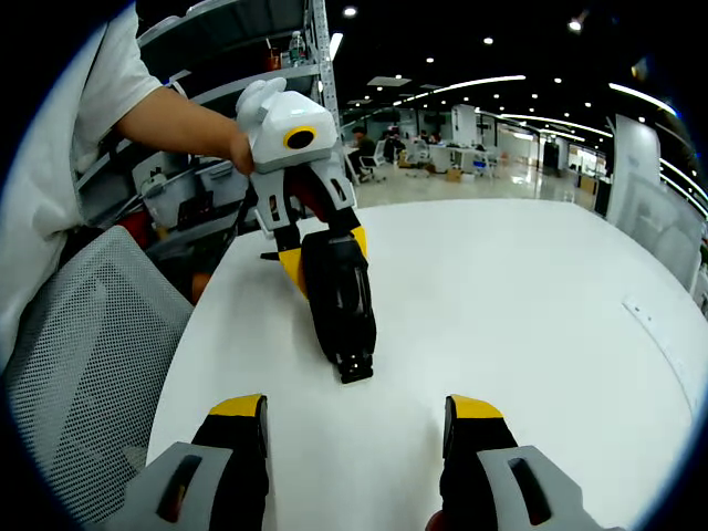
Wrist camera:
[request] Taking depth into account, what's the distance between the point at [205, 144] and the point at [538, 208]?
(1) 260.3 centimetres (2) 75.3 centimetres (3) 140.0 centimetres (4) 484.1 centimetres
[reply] (2)
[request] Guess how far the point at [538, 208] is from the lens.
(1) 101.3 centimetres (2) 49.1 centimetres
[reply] (2)
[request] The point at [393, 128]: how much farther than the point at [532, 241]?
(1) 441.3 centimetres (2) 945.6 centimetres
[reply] (1)
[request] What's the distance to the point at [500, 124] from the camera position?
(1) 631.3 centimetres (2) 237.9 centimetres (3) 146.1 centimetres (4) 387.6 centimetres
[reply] (4)
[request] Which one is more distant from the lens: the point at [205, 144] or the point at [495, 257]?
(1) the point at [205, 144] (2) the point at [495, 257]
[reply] (2)
